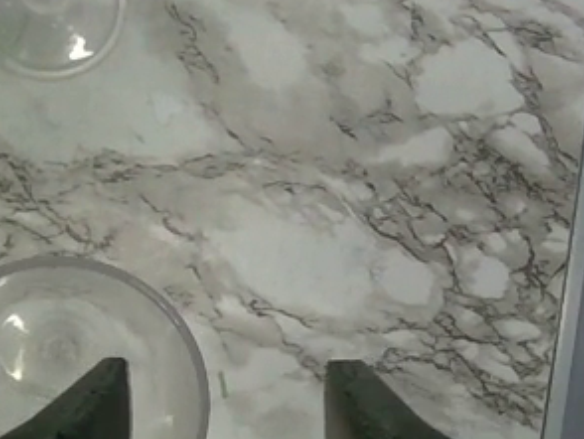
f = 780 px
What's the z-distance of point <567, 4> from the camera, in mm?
Around 414 mm.
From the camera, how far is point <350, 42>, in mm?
The camera is 379 mm from point <350, 42>.
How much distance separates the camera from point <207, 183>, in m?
0.354 m from the camera.
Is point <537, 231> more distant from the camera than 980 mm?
nope
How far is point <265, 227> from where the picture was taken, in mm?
360 mm or so.
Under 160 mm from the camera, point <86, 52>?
nope
